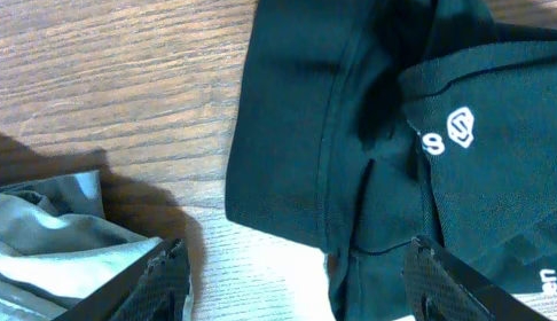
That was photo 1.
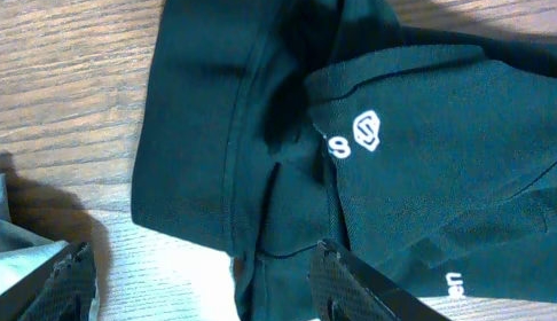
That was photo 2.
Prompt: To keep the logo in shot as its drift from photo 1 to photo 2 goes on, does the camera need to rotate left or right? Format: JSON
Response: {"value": "left"}

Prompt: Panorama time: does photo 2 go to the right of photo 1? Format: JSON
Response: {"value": "yes"}

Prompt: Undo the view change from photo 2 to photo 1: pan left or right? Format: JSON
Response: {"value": "right"}

